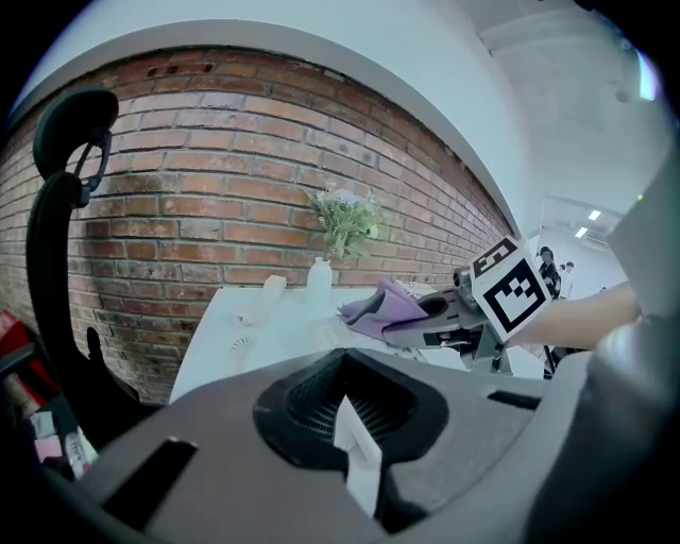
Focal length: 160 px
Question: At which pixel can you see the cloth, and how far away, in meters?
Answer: [385, 309], 0.19 metres

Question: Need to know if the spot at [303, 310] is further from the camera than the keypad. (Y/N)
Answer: No keypad in view

